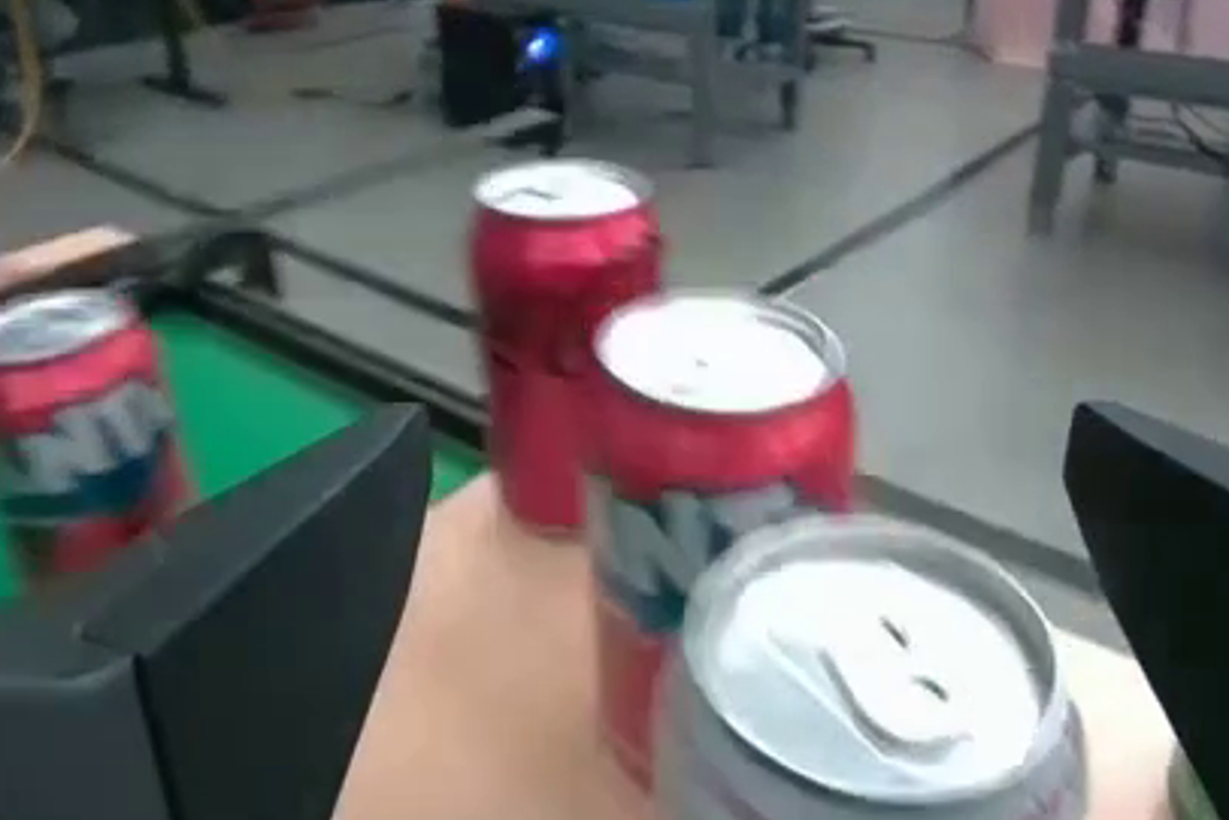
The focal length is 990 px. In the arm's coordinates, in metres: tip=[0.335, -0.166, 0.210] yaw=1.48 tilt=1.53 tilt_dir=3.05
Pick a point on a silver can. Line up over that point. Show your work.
Silver can: pixel (870, 718)
Going straight down, the gripper lands at: (770, 767)
Error right in the picture: about 0.014 m
Error up in the picture: about 0.007 m
Picture right, in the arm's axes = (cos(yaw), sin(yaw)) = (cos(1.48), sin(1.48)) = (0.091, 0.996)
Picture up, in the arm's axes = (-sin(yaw), cos(yaw)) = (-0.996, 0.091)
Move = error right * picture right + error up * picture up = 0.014 * (0.091, 0.996) + 0.007 * (-0.996, 0.091) = (-0.006, 0.015) m
Target = tip + move = (0.335, -0.166) + (-0.006, 0.015) = (0.329, -0.151) m
Distance to move = sqrt((-0.006)^2 + 0.015^2) = 0.016 m
Already lined up (within 0.02 m)? 0.016 < 0.02, so yes
